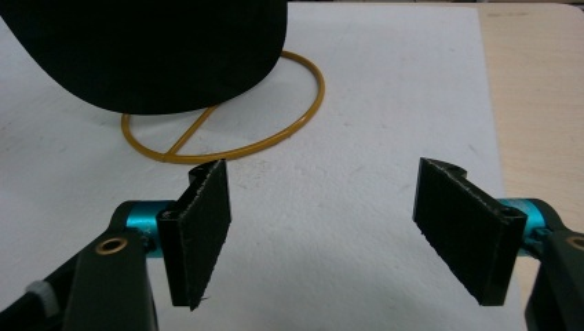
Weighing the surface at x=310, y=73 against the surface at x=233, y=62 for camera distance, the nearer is the surface at x=233, y=62.
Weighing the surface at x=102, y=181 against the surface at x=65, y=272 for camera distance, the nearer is the surface at x=65, y=272.
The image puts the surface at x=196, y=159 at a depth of 184 millimetres.
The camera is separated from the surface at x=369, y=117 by 200 millimetres.
